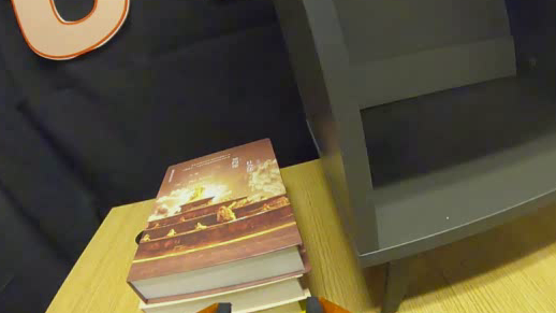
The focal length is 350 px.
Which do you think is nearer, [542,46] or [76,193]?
[542,46]

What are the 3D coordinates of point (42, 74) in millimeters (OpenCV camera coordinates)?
(-489, -193, 574)

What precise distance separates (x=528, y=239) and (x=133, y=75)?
27.21 inches

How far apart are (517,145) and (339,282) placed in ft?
0.818

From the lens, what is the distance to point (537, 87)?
1.257 ft

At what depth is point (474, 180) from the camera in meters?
0.256

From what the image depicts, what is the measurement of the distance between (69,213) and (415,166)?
77.4cm

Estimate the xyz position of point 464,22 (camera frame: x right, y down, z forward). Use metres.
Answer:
(0.277, -0.221, 0.416)

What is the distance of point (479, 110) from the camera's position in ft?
1.218

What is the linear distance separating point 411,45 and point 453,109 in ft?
0.393

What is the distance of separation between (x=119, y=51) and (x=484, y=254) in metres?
0.681

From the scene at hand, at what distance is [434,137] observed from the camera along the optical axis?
0.342 meters

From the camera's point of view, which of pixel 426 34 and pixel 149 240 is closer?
pixel 149 240

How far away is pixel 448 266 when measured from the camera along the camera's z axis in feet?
1.070

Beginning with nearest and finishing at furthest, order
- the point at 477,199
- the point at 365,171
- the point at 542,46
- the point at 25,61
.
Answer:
1. the point at 365,171
2. the point at 477,199
3. the point at 542,46
4. the point at 25,61

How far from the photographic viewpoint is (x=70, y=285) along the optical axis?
0.415 m

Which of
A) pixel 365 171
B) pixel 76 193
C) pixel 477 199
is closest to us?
pixel 365 171

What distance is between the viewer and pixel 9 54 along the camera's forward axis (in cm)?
54.4

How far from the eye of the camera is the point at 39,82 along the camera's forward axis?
581mm

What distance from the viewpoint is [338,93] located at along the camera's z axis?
0.170 meters

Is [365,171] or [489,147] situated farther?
[489,147]

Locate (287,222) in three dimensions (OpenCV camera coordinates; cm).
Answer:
(0.8, 6.5, 29.3)

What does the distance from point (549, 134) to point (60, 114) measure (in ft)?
2.690
